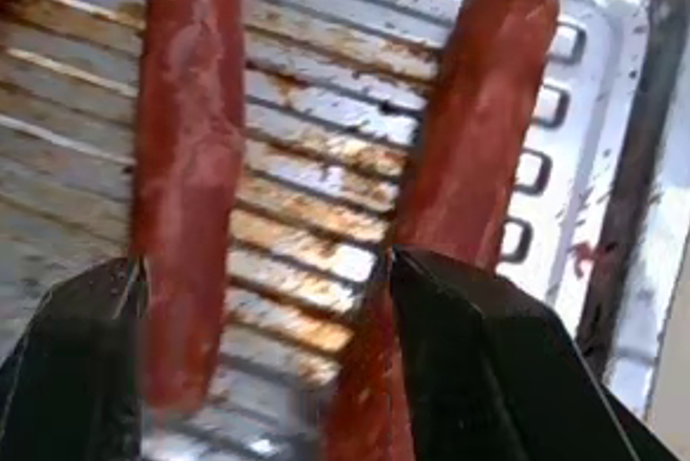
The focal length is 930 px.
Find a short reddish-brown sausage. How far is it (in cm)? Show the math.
Pixel: (190, 105)
Opposite edges: (138, 123), (242, 127)
Size in pixels = √((242 - 138)² + (127 - 123)²) = 104 px
Real size ≈ 1.6 cm
Distance from the camera = focal length × real size / size in pixels = 930 × 1.6 / 104 = 14.3 cm
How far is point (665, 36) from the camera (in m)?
0.162
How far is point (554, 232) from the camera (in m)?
0.156
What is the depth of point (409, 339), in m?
0.092
